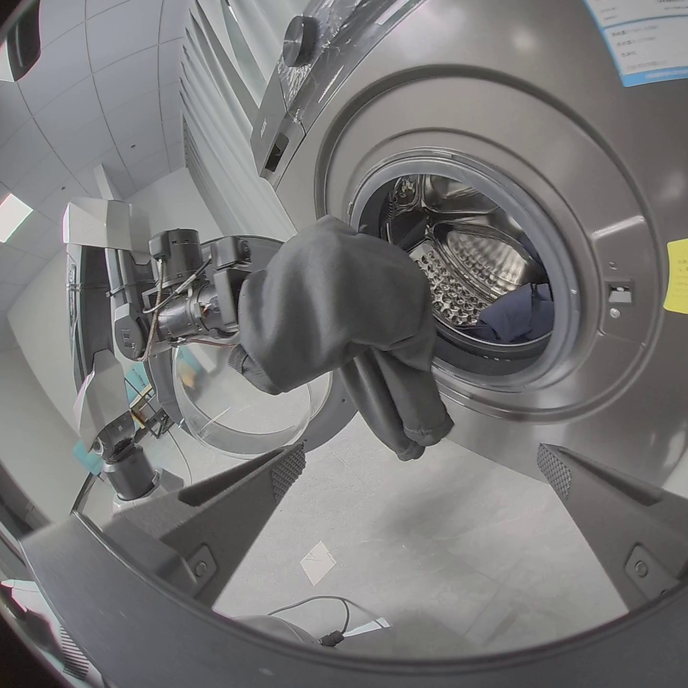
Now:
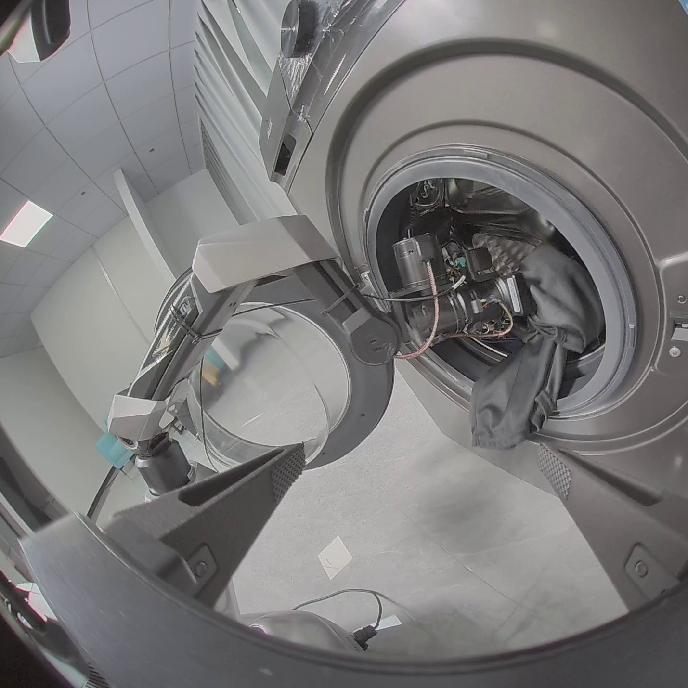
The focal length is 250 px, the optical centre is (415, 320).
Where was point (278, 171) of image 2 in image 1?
[268, 168]
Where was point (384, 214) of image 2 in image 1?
[366, 208]
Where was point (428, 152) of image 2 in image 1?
[405, 153]
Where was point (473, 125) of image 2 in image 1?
[442, 132]
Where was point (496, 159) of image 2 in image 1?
[459, 158]
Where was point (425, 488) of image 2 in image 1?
[404, 476]
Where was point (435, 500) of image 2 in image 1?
[415, 487]
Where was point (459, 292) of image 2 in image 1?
moved
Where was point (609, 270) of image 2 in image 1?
[550, 245]
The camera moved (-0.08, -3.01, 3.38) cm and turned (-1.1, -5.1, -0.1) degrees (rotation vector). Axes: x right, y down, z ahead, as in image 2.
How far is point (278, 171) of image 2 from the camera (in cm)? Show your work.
In image 1: (268, 168)
Lens distortion: too large to triangulate
Estimated depth ≈ 33.7 cm
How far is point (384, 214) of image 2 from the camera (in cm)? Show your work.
In image 1: (366, 208)
Lens distortion: too large to triangulate
Estimated depth ≈ 25.9 cm
